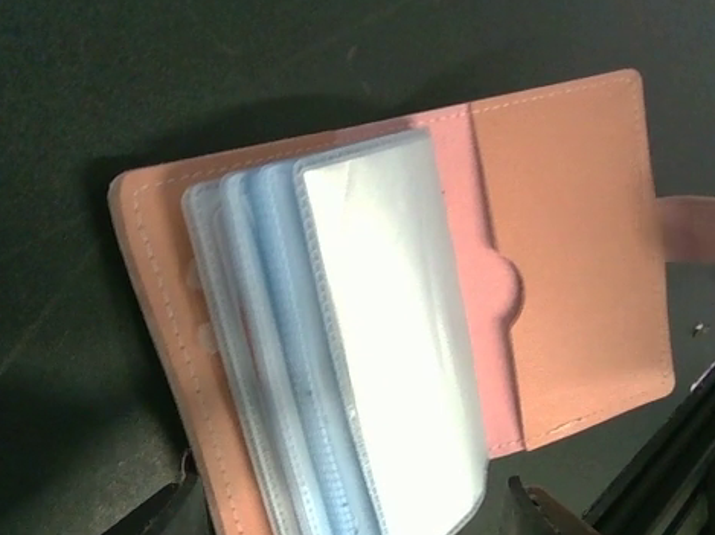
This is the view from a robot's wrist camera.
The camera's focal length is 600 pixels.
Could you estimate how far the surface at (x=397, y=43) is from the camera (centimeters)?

About 16.3 cm.

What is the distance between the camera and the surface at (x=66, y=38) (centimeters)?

About 10.6 cm.

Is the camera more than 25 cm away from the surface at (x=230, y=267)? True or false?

False.

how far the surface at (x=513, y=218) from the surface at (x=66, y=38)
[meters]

About 0.115 m.

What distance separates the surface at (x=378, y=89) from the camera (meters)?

About 0.158 m.

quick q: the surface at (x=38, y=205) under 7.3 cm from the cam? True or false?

False.

